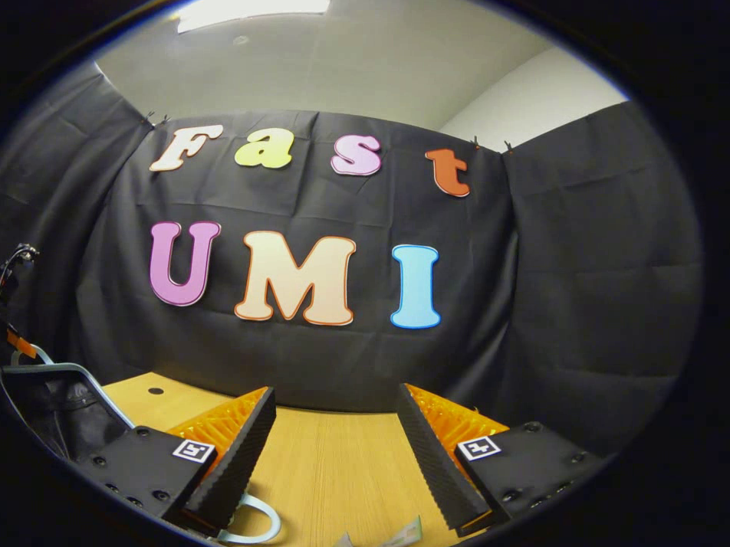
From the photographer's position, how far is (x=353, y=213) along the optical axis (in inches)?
32.11

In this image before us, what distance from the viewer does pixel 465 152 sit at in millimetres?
1015

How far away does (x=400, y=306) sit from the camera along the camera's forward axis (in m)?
0.777

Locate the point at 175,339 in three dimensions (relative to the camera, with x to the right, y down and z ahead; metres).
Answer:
(-0.592, 0.235, 0.586)

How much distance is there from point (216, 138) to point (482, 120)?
1.914 m

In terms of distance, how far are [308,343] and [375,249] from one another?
39.9 cm

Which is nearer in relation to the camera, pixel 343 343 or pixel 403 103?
pixel 343 343

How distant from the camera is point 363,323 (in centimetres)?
74.1

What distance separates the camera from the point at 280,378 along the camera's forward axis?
65.2 centimetres

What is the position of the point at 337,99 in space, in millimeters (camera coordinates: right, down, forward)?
(-204, -1918, 1809)

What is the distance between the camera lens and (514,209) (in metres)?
0.992

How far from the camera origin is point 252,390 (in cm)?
62.6

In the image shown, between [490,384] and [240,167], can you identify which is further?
[490,384]

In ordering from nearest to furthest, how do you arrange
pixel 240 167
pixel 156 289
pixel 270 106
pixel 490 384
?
pixel 156 289
pixel 240 167
pixel 490 384
pixel 270 106

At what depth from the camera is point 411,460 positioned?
42.4 cm

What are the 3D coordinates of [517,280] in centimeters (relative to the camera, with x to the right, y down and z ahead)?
(66.8, 3.1, 93.2)

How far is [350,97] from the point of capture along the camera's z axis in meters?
1.795

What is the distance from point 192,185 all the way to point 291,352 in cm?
76.3

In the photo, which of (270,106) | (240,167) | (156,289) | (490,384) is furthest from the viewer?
(270,106)

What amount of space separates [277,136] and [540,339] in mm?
1382

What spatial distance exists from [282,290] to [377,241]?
356 mm

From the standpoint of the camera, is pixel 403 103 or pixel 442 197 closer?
pixel 442 197

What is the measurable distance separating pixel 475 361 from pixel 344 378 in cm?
52.2
